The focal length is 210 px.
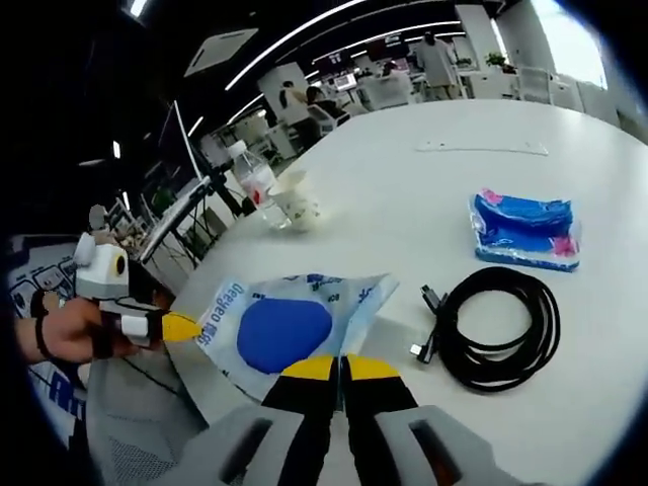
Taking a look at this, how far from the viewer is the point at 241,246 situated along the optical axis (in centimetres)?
41.5

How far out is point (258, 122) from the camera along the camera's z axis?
387.4cm

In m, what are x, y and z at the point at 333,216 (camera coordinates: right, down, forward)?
(-0.001, -0.060, 0.339)

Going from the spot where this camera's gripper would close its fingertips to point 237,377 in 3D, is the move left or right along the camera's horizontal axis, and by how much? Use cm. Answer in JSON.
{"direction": "left", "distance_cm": 10.0}

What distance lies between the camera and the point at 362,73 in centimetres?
240.0

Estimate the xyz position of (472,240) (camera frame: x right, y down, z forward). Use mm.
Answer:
(148, -14, 195)

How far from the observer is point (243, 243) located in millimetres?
420

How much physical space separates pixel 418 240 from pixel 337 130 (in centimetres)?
81.0

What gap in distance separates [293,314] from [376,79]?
2.80 meters

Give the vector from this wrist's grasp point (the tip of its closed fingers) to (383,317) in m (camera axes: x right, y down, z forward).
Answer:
(0.033, 0.003, 0.059)

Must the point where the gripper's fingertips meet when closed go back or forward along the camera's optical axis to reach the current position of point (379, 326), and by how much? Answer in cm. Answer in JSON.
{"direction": "forward", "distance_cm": 5.4}

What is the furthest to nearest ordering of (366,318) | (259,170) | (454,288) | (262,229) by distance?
(262,229) → (259,170) → (454,288) → (366,318)

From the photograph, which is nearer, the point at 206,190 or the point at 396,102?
the point at 206,190

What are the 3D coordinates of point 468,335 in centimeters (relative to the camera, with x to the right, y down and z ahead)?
(10.7, 6.6, 13.8)

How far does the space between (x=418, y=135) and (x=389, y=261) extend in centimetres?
40.9

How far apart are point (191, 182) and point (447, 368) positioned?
63.4 centimetres

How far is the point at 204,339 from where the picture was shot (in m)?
0.19

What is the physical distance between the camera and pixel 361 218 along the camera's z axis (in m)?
0.30

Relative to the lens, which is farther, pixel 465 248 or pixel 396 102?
pixel 396 102

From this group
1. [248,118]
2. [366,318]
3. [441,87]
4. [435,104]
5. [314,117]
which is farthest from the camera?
[248,118]

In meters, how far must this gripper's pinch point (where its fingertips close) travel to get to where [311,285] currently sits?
0.08

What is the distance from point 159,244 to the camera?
37.6 cm

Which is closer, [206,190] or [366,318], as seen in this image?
[366,318]

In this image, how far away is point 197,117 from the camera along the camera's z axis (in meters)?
3.53

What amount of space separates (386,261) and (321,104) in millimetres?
2620

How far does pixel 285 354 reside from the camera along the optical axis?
5.92 inches

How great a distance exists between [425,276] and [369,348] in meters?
0.09
